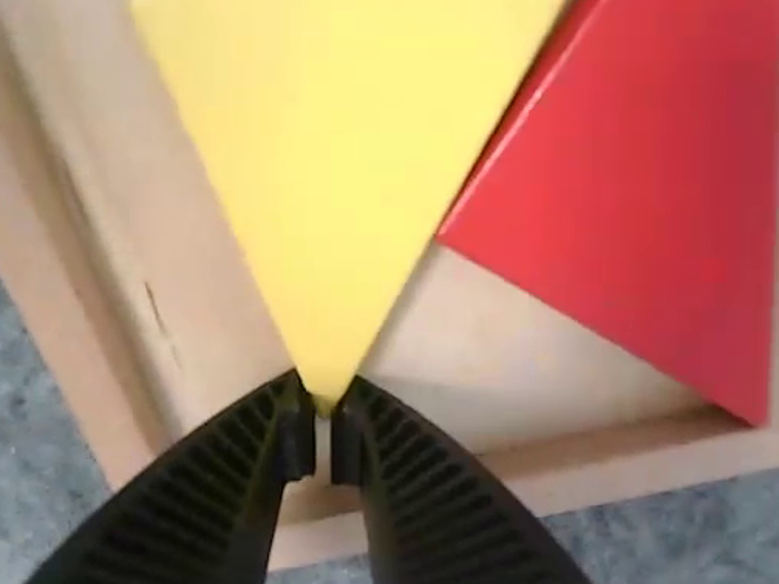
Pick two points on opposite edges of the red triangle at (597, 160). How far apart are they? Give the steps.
True span ≈ 4.6 cm
Edge pixels: (484, 156), (776, 167)
Span in the image = √((776 − 484)² + (167 − 156)²) = 292 px
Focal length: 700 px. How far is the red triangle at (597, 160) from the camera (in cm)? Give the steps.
Distance = focal length × true span / span in the image = 700 × 4.6 / 292 = 11.0 cm
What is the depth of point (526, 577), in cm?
8.1
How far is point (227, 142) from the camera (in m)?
0.10
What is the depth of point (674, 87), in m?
0.10
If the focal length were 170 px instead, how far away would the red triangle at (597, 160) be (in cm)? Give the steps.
Distance = focal length × true span / span in the image = 170 × 4.6 / 292 = 2.7 cm
